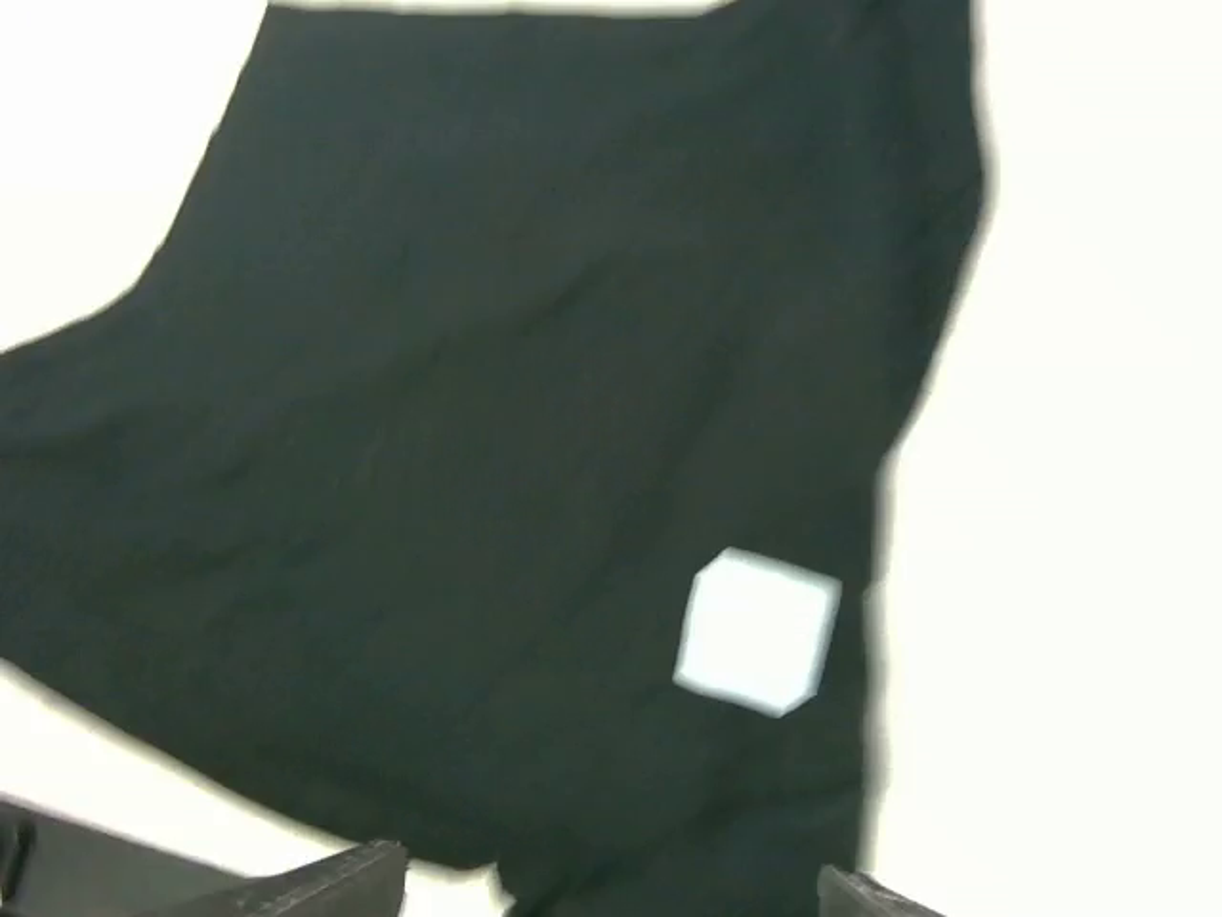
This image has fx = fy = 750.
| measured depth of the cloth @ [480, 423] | 37 centimeters. |
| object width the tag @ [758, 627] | 6 centimeters. |
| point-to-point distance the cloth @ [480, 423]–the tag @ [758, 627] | 16 centimeters. |
